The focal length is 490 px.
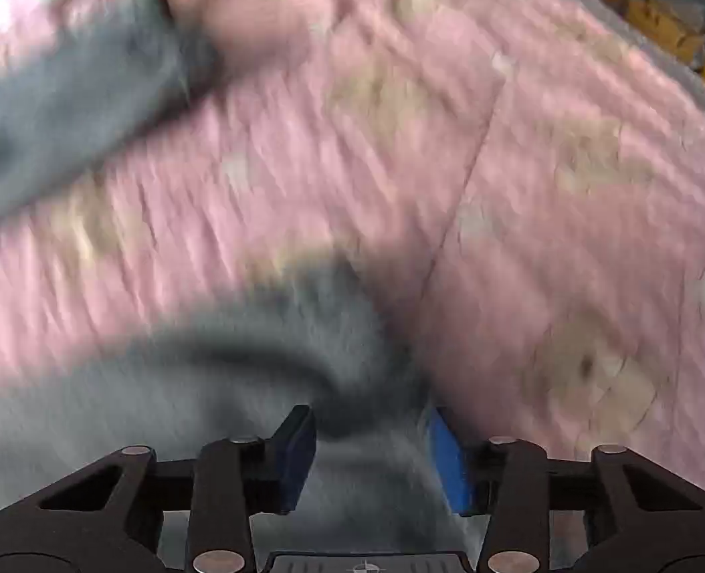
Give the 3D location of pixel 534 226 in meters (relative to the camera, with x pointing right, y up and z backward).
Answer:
(0.091, 0.030, -0.239)

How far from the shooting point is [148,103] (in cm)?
26.8

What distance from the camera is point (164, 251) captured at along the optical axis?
24.3 centimetres

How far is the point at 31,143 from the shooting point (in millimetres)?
274

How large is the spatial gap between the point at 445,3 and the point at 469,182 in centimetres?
19.7

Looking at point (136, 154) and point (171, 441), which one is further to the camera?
point (136, 154)

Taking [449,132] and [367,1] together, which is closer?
[449,132]

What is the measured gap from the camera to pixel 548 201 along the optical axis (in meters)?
0.246

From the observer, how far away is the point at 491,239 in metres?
0.236

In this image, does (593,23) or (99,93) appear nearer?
(99,93)

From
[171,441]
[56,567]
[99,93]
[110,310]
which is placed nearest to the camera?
[56,567]

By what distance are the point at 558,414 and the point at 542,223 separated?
0.098 meters

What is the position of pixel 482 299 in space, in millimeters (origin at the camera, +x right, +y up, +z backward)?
(59, -6, -221)

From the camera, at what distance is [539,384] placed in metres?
0.200

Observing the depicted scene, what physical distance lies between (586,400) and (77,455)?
0.223 metres

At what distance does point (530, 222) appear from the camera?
0.788 ft

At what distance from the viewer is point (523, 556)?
5.6cm

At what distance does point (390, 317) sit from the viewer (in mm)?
219

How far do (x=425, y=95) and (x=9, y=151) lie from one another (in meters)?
0.283

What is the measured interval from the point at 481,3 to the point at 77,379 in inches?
15.23

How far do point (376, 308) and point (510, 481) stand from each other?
0.484ft

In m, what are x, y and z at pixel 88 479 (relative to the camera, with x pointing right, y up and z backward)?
(-0.048, -0.034, -0.076)

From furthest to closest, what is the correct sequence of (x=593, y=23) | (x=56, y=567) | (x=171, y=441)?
(x=593, y=23) → (x=171, y=441) → (x=56, y=567)
